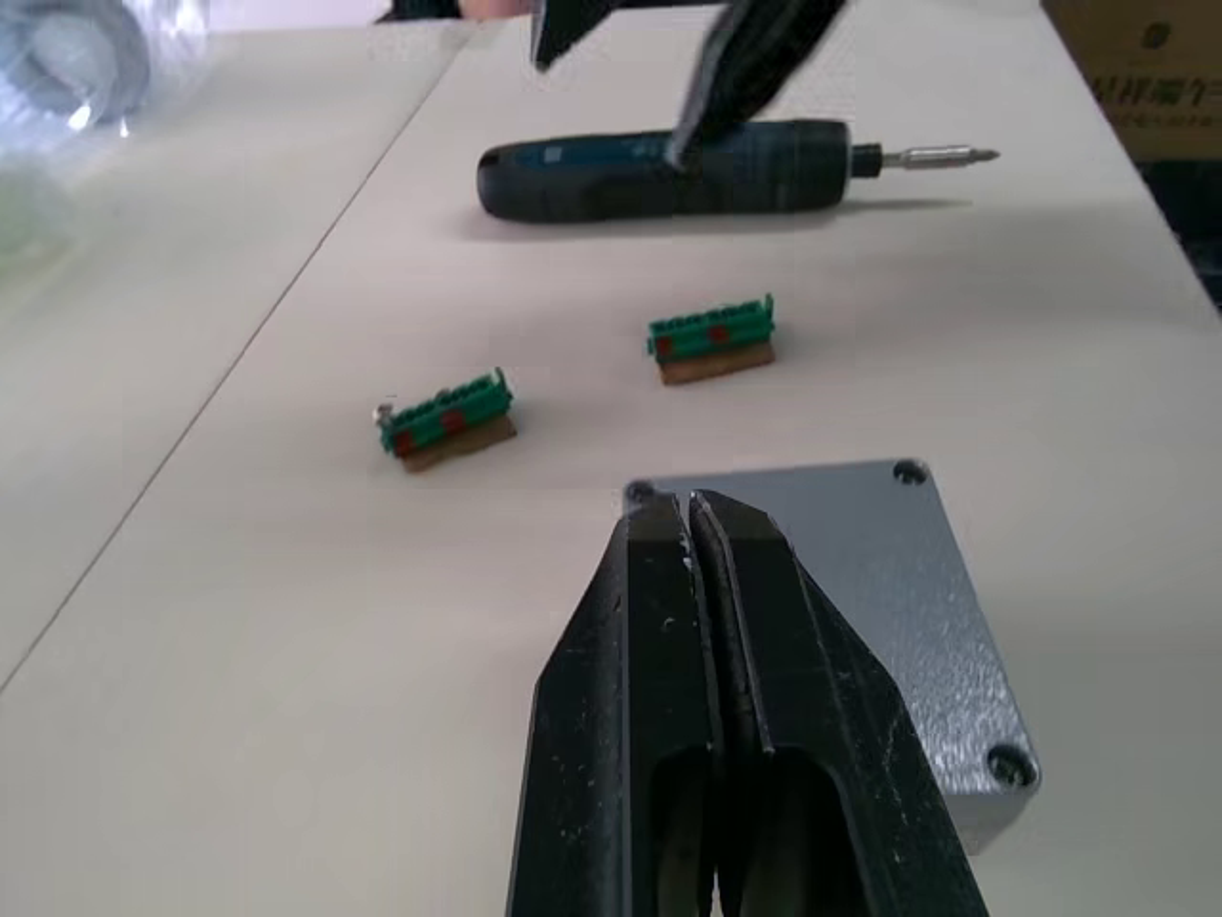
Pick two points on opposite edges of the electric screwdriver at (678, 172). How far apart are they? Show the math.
Actual span ~ 24.2 cm
Edges: (477, 183), (998, 155)
Span in pixels = sqrt((998 - 477)**2 + (183 - 155)**2) = 522 px
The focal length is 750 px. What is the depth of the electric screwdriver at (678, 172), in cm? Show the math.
Depth = focal length * actual span / span in pixels = 750 * 24.2 / 522 = 34.8 cm
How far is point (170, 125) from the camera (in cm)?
50.7
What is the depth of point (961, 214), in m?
0.335
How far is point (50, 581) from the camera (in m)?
0.257
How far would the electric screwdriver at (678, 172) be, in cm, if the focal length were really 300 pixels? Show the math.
Depth = focal length * actual span / span in pixels = 300 * 24.2 / 522 = 13.9 cm
